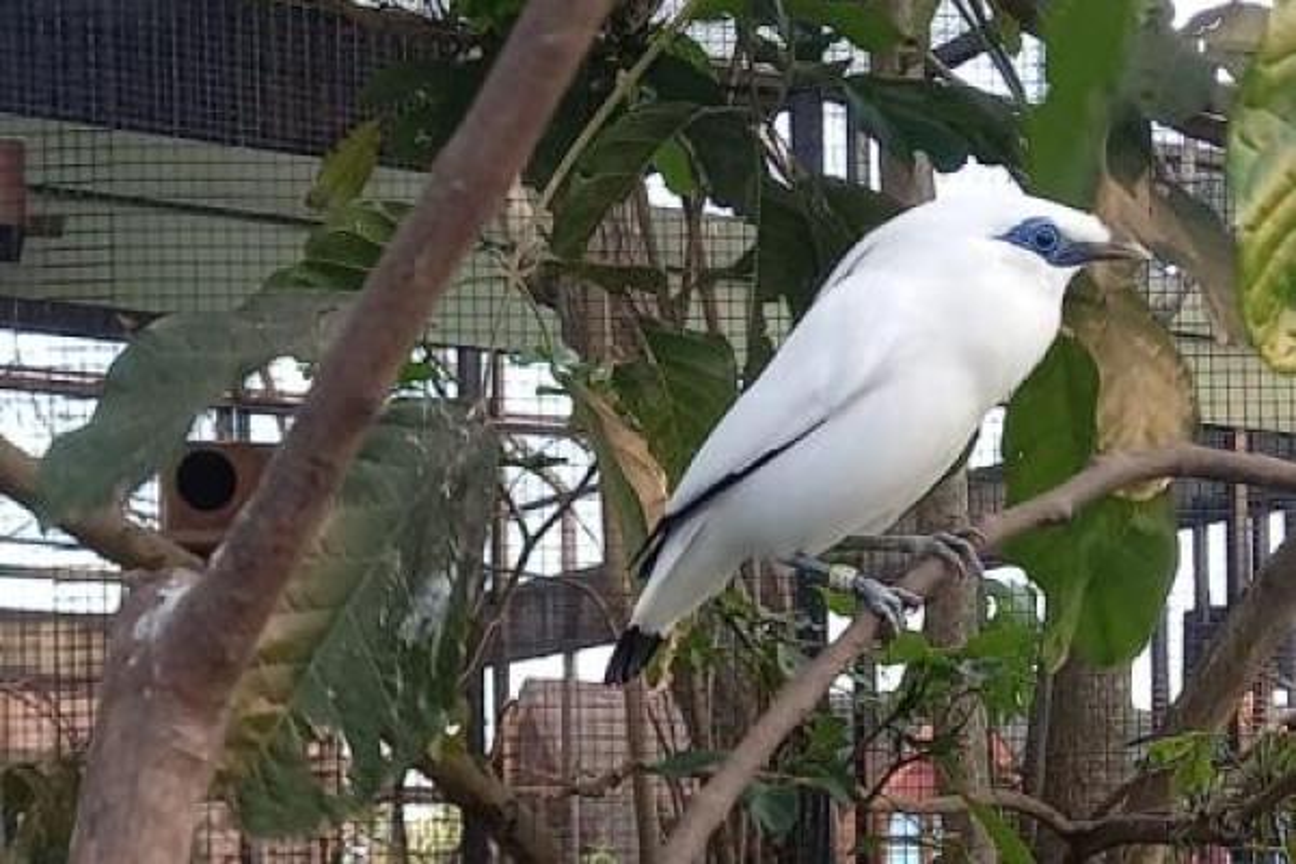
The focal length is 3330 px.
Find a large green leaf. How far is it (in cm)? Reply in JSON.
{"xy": [368, 625], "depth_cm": 98.0}
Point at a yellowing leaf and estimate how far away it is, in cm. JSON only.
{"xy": [1132, 372], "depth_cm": 120.6}
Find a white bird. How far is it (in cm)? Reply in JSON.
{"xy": [869, 396], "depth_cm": 122.7}
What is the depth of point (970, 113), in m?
1.373
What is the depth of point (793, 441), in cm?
122.5
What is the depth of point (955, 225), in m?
1.247
